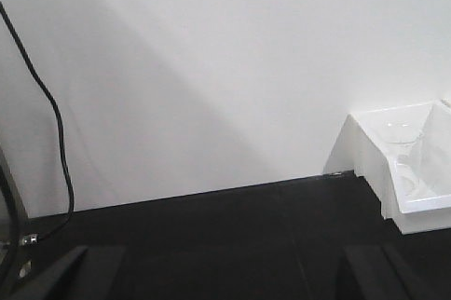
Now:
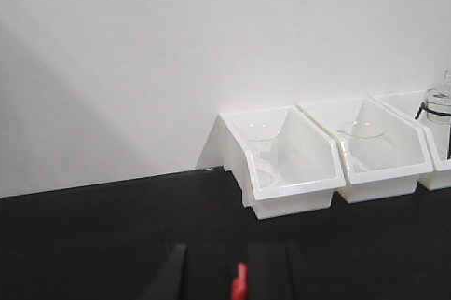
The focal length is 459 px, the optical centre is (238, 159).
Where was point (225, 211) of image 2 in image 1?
[362, 222]
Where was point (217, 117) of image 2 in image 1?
[347, 117]
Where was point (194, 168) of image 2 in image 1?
[321, 172]
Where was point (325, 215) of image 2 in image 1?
out of view
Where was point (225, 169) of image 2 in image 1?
[357, 174]
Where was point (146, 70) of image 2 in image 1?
[271, 70]
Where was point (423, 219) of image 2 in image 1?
out of view
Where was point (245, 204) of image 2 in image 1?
[385, 216]
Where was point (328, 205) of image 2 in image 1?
out of view
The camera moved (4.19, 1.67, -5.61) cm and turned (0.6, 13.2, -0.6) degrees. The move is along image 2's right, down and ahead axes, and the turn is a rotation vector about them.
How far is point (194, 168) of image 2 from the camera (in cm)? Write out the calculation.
Same point in image 1: (321, 172)
Lens distortion: small
Corrected for the turn = (321, 172) rotated by (-0.6, -13.2, 0.6) degrees = (214, 177)
Disparity in x = 214 - 194 = 20 px
Pixels from centre = 214 - 238 = -24 px
Depth = (focal length × move right - pixels from centre × move ahead) / disparity = (459 × 4.19 - (-24) × (-5.61)) / 20 = (1923.21 - 134.64) / 20 = 1788.57 / 20 = 89.4 cm
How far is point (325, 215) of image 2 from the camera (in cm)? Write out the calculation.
Same point in image 1: out of view, so can't triangulate
Depth ≈ 74.7 cm
